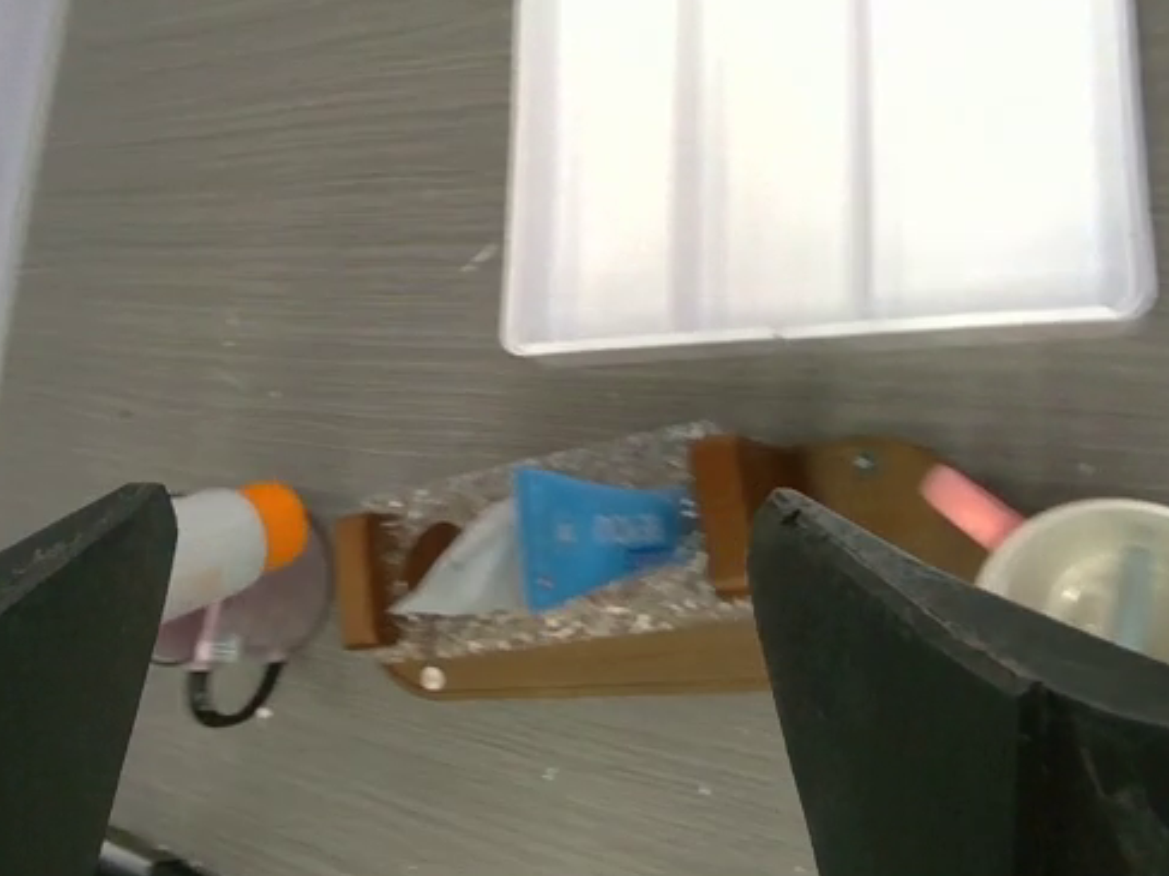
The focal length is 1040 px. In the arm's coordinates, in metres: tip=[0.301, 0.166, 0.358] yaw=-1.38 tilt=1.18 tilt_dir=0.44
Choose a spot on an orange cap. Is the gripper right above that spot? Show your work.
Orange cap: at (277, 505)
Going straight down, the gripper lands at: (896, 593)
Offset right in the image ≈ -0.138 m
Offset up in the image ≈ 0.023 m
Image right, in the arm's axes = (cos(yaw), sin(yaw)) = (cos(-1.38), sin(-1.38)) = (0.190, -0.982)
Image up, in the arm's axes = (-sin(yaw), cos(yaw)) = (0.982, 0.190)
Move = offset right × image right + offset up × image up = -0.138 × (0.190, -0.982) + 0.023 × (0.982, 0.190) = (-0.004, 0.140) m
New position = tip + move = (0.301, 0.166) + (-0.004, 0.140) = (0.297, 0.306) m
Distance to move = √((-0.004)² + 0.140²) = 0.140 m
Lined up (within 0.02 m)? 0.140 ≥ 0.02, so no
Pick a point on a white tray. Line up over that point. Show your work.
White tray: at (771, 195)
Going straight down, the gripper lands at: (896, 593)
Offset right in the image ≈ -0.037 m
Offset up in the image ≈ 0.185 m
Image right, in the arm's axes = (cos(yaw), sin(yaw)) = (cos(-1.38), sin(-1.38)) = (0.190, -0.982)
Image up, in the arm's axes = (-sin(yaw), cos(yaw)) = (0.982, 0.190)
Move = offset right × image right + offset up × image up = -0.037 × (0.190, -0.982) + 0.185 × (0.982, 0.190) = (0.175, 0.071) m
New position = tip + move = (0.301, 0.166) + (0.175, 0.071) = (0.476, 0.237) m
Distance to move = √(0.175² + 0.071²) = 0.189 m
Lined up before the move (within 0.02 m)? 0.189 ≥ 0.02, so no
